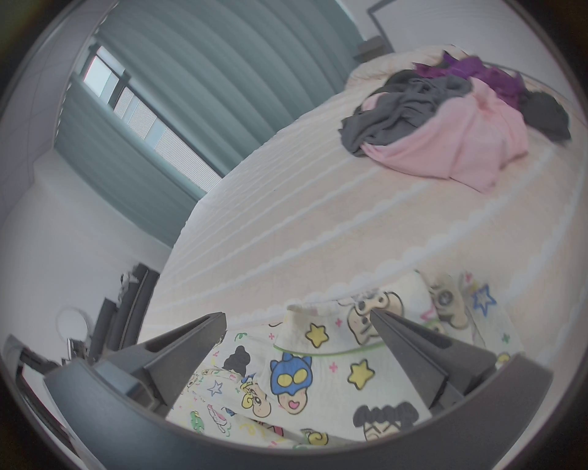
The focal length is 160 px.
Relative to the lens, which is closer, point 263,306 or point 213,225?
point 263,306

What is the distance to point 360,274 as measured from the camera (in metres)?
0.157

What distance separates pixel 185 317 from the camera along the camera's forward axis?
31.7cm

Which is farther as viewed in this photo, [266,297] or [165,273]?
[165,273]

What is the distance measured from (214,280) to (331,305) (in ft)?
0.938

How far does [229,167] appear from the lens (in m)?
1.475

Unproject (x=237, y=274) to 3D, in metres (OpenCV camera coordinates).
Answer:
(-0.106, 0.075, 0.288)

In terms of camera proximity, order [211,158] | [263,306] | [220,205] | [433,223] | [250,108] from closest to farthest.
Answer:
[433,223], [263,306], [220,205], [250,108], [211,158]

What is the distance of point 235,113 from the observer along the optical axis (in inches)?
44.12

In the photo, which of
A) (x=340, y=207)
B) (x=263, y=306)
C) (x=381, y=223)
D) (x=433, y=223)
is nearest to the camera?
(x=433, y=223)

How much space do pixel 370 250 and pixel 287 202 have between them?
209 millimetres

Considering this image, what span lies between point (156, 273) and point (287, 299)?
8.006ft

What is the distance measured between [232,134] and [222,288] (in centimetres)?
146.4

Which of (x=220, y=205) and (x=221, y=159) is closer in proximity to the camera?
(x=220, y=205)

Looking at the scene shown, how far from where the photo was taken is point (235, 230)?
40.8 centimetres

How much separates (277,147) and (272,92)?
0.841 m

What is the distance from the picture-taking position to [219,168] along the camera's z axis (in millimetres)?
1464

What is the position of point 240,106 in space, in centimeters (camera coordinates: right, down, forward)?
(-44.7, -110.3, 107.9)

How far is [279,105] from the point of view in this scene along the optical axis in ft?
3.652

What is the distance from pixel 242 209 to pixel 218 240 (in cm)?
11.8

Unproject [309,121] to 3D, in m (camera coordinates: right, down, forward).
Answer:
(0.080, -0.556, 0.667)

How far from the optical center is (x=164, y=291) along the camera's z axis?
54.5cm

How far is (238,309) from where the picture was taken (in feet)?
0.762
